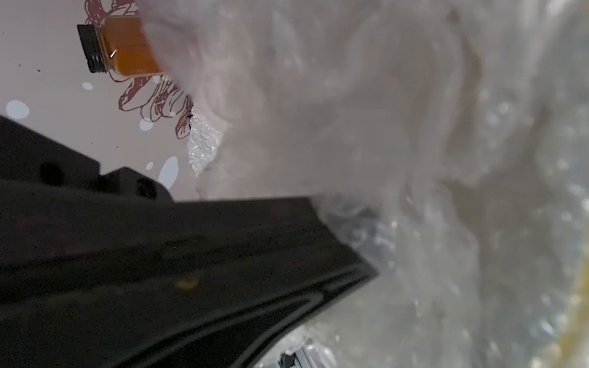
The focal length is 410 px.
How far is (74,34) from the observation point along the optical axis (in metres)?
0.62

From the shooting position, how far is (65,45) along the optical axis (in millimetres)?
626

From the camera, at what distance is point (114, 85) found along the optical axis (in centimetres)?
66.8

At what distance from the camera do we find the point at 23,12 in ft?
1.96
